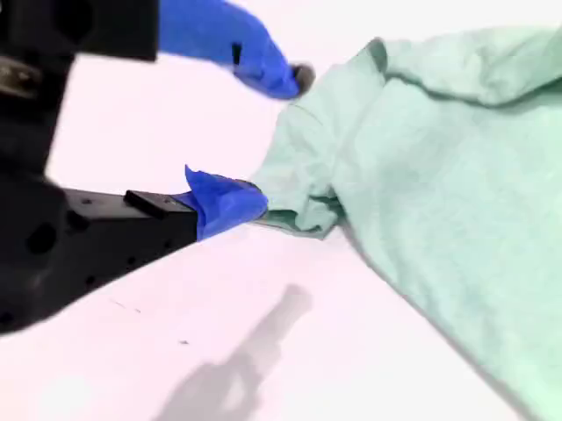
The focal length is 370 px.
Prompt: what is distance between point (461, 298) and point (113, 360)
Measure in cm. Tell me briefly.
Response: About 17.1 cm, straight-line.

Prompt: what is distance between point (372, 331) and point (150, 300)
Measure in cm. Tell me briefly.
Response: About 12.6 cm, straight-line.

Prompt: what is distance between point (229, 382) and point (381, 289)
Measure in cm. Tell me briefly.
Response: About 8.0 cm, straight-line.

